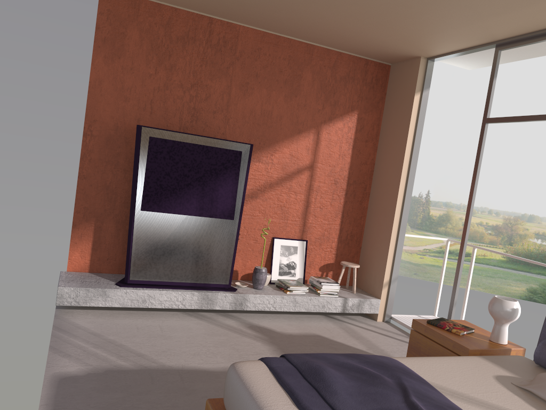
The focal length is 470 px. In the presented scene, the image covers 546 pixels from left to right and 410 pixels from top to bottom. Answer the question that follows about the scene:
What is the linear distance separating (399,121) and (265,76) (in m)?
1.70

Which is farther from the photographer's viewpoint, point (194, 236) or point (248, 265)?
point (248, 265)

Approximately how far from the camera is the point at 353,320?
561cm

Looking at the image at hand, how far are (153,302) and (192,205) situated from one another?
1.03 meters

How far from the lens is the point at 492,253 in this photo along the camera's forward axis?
20.8m

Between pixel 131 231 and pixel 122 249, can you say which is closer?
pixel 131 231

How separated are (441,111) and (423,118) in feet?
56.1

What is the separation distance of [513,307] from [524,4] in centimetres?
232

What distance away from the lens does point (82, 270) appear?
4.93 metres

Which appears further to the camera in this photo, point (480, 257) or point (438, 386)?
point (480, 257)

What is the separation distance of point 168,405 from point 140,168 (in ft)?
7.69

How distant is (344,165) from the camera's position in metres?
5.93

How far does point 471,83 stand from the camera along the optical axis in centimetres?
2091

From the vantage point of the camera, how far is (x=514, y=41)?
14.5 feet

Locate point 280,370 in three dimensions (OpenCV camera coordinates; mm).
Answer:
(38, 863, 2472)

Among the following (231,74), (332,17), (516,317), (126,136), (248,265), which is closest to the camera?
(516,317)

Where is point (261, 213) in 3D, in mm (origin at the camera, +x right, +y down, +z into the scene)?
(-142, 104, 5591)

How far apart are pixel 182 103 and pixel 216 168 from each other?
835mm

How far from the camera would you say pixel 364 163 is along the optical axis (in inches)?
237

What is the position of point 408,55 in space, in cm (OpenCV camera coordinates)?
(158, -174, 552)

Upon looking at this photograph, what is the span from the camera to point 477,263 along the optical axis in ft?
69.0

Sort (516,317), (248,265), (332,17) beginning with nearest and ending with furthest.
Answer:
(516,317) < (332,17) < (248,265)

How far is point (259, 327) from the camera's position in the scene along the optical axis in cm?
485
